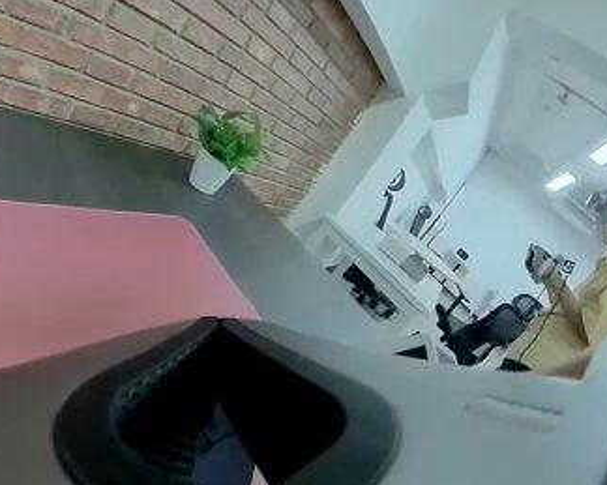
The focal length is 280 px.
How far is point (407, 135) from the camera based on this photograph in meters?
1.45

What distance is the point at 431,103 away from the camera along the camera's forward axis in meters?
1.38

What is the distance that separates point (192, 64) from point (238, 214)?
40.8 centimetres

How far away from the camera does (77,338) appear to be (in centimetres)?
21.3

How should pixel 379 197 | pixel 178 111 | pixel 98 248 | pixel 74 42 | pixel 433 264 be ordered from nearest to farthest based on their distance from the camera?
1. pixel 98 248
2. pixel 74 42
3. pixel 178 111
4. pixel 379 197
5. pixel 433 264

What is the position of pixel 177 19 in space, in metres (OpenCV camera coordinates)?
(-0.260, -0.504, 0.466)

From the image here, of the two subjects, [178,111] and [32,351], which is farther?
[178,111]

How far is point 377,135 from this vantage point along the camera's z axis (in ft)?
4.47

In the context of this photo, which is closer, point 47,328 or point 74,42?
point 47,328

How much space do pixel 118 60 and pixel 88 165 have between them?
0.864 ft

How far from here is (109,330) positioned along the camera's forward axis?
246mm

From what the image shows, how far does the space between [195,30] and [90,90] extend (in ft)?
0.97

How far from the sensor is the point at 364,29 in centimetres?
82.1

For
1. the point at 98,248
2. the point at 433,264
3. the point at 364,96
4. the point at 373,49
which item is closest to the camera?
the point at 98,248

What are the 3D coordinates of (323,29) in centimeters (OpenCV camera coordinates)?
(10.8, -70.2, 80.4)

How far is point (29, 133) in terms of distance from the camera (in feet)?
1.07

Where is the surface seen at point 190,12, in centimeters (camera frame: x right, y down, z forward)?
(-23.1, -52.8, 47.4)

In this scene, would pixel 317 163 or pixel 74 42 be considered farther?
pixel 317 163

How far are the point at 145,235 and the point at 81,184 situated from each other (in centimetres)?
14.4

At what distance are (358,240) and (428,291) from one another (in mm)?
429

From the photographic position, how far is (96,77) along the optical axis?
0.42m

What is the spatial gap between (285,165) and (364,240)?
522 mm

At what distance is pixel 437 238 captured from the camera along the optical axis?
4.78m
